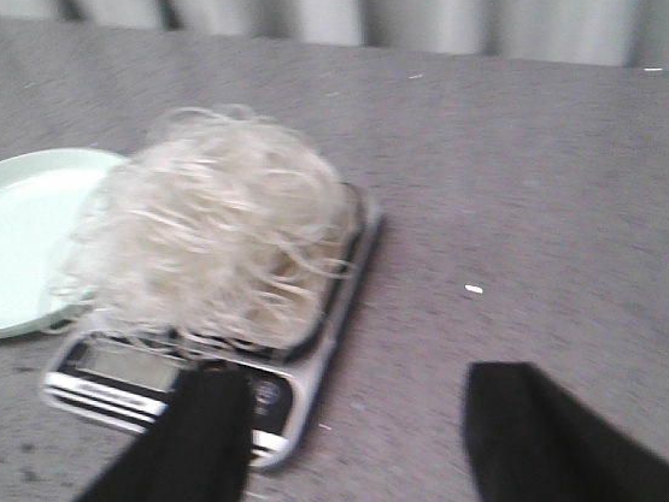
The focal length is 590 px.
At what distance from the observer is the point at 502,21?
0.614 metres

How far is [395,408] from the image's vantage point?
0.335m

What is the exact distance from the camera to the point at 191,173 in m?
0.326

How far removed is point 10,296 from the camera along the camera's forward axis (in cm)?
41.1

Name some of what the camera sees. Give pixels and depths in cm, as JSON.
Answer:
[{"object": "vermicelli", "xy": [217, 231], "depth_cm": 32.0}]

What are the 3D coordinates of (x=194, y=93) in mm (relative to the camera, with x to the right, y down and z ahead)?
(-136, -154, 582)

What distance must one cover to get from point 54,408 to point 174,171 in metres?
0.157

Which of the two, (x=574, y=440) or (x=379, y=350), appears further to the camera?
(x=379, y=350)

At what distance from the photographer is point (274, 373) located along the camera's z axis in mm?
332

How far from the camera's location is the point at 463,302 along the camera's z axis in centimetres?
38.2

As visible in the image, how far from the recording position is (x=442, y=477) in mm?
308

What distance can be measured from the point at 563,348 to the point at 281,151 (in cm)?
20.4

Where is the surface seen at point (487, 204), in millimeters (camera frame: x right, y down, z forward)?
(115, -35, 445)

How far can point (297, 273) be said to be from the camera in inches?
14.11

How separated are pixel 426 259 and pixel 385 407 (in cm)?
11.7

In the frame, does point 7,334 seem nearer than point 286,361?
No

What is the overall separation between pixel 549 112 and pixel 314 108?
0.210 meters

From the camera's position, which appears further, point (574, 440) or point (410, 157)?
point (410, 157)
